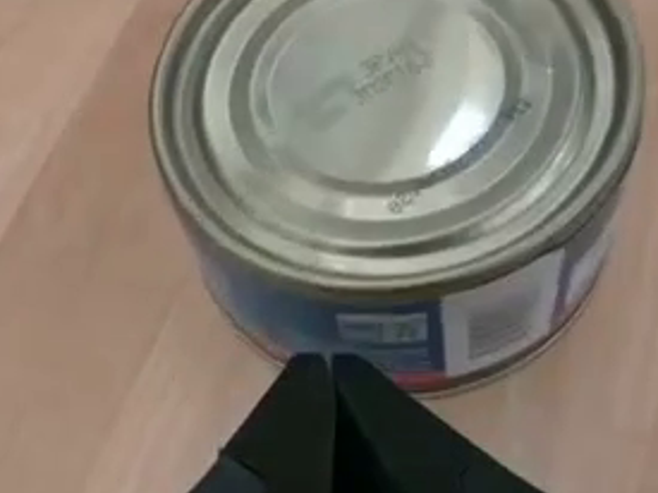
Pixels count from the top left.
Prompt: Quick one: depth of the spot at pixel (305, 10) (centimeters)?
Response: The spot at pixel (305, 10) sits about 13.5 cm away.

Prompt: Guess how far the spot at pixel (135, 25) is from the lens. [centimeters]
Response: It's about 19.9 cm away.

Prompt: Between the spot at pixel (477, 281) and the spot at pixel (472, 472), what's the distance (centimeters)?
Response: Somewhere around 4.7 cm.

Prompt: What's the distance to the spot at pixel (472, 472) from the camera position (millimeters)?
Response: The camera is 71 mm from the spot at pixel (472, 472).

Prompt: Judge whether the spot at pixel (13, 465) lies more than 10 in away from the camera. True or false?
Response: False.

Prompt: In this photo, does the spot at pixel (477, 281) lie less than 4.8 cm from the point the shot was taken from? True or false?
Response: False.

